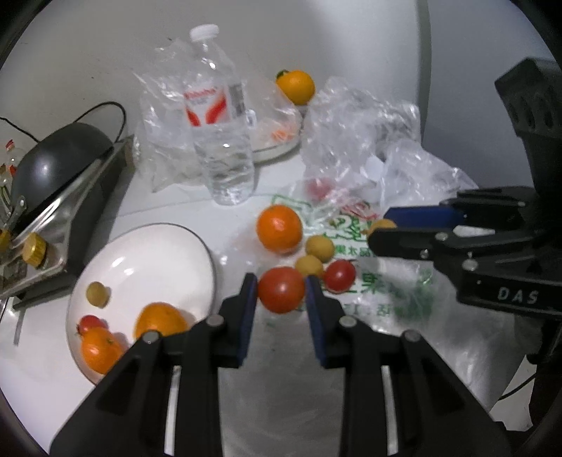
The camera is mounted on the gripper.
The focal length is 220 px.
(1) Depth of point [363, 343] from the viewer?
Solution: 6.3 centimetres
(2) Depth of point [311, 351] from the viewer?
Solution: 13.6 centimetres
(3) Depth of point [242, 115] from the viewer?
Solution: 21.7 centimetres
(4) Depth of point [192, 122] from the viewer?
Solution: 20.3 centimetres
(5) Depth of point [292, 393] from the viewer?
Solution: 11.3 centimetres
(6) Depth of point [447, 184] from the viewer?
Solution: 19.7 centimetres
